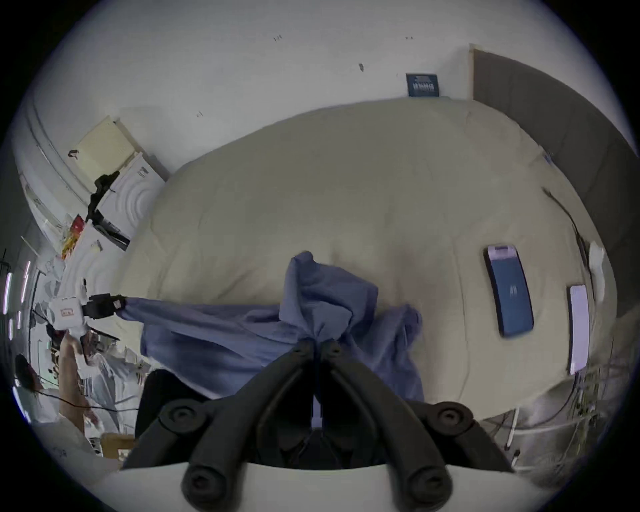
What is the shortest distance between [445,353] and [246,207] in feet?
1.706

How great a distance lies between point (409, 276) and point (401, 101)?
86.2 cm

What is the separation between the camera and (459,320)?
210 mm

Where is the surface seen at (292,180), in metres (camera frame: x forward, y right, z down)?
(0.467, -0.073, -0.199)

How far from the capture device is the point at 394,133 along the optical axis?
1.515 ft

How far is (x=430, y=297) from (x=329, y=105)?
3.421 ft

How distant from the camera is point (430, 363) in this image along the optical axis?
0.198 meters

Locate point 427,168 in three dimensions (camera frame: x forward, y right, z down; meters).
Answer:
(0.352, 0.240, -0.197)

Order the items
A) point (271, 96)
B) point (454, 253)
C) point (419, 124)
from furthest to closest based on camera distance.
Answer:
1. point (271, 96)
2. point (419, 124)
3. point (454, 253)

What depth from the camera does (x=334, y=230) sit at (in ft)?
1.134

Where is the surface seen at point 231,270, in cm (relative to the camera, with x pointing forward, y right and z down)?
(37.4, -18.7, 2.9)

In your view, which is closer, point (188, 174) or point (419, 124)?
point (419, 124)

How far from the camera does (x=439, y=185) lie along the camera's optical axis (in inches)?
12.66

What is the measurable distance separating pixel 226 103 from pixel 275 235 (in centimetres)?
103.9

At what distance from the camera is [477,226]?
0.850 ft

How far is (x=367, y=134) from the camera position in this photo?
0.493 m

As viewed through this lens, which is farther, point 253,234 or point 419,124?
point 419,124

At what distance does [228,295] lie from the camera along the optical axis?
13.56 inches

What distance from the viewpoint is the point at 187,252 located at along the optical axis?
1.513 ft

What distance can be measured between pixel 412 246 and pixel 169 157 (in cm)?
174.7

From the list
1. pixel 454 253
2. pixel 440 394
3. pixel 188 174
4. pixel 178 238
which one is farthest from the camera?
pixel 188 174

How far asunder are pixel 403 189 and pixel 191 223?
0.630 metres

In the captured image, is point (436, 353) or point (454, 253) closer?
point (436, 353)
